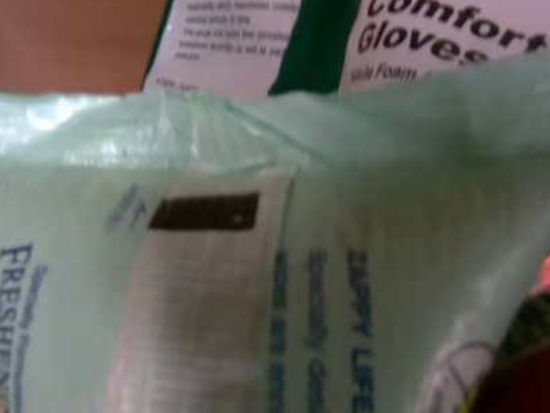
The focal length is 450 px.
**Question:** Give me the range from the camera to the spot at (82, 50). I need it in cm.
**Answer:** 27.8

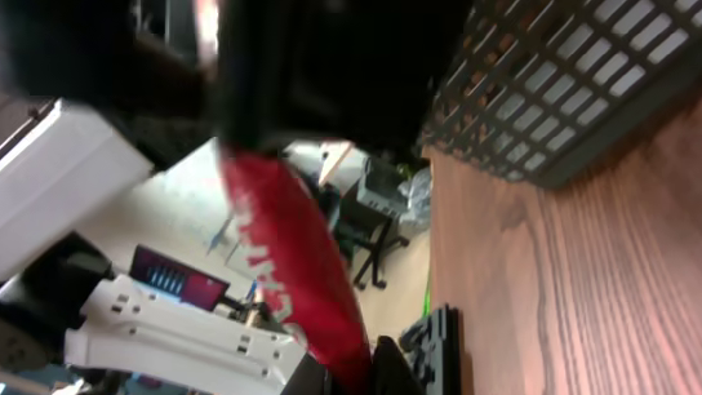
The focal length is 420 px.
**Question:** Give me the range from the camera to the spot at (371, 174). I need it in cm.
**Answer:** 249.9

